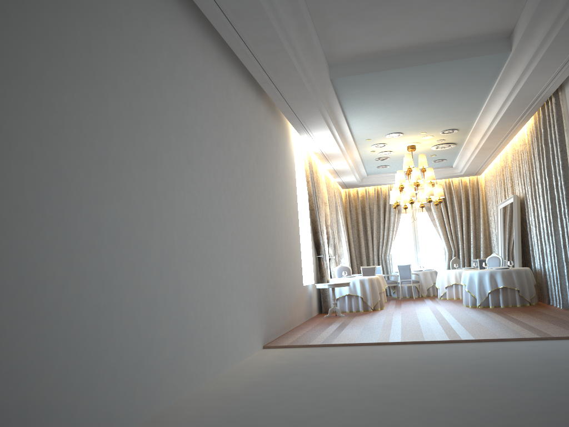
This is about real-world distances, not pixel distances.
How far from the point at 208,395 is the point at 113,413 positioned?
1265 millimetres

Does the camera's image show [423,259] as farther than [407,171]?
Yes

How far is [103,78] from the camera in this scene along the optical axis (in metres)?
3.88

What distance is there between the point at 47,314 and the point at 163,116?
2410 mm

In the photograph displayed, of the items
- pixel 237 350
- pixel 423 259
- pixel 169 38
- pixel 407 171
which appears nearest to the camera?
pixel 169 38

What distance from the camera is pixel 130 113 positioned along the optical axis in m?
4.24

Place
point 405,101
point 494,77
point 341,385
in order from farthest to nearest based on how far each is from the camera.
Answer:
point 405,101 → point 494,77 → point 341,385

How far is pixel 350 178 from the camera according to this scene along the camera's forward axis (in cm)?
1645

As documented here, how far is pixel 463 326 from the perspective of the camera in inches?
324

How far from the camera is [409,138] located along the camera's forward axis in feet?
42.1

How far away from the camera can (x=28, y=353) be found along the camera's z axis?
9.36 ft

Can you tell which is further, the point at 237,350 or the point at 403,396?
the point at 237,350

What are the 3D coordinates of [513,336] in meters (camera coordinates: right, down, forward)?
(3.18, 1.70, 6.85)

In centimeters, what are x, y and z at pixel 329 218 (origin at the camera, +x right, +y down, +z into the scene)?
(134, 14, 1459)

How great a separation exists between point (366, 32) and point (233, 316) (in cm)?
457

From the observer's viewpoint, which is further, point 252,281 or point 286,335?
point 286,335

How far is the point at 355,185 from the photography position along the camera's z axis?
18067 mm

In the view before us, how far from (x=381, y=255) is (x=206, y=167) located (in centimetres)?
1316

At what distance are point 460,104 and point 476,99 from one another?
0.35 m

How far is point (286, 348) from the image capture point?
23.9 feet

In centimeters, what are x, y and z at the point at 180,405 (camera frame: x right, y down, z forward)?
(-93, 172, 443)

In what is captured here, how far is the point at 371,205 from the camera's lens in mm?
18586

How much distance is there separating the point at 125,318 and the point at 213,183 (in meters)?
2.48
